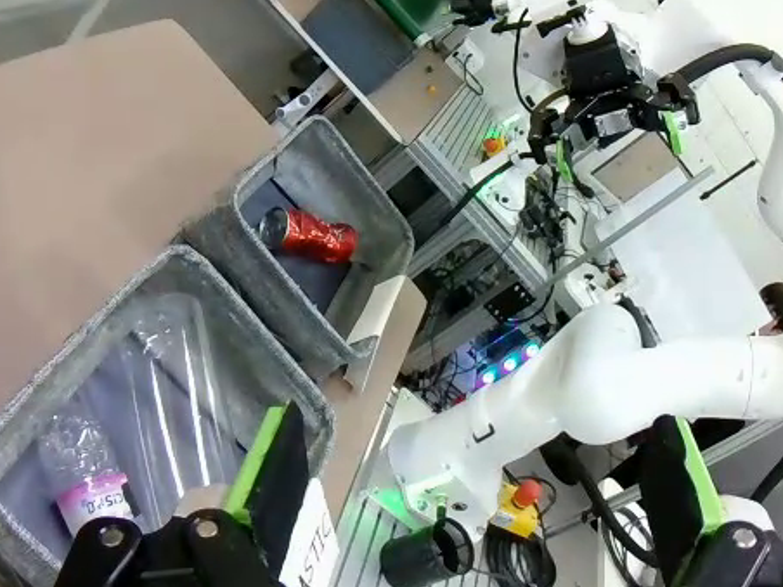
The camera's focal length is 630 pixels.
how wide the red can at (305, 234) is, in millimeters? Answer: That'd be about 55 millimeters.
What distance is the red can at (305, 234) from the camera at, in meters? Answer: I'd say 0.751 meters.
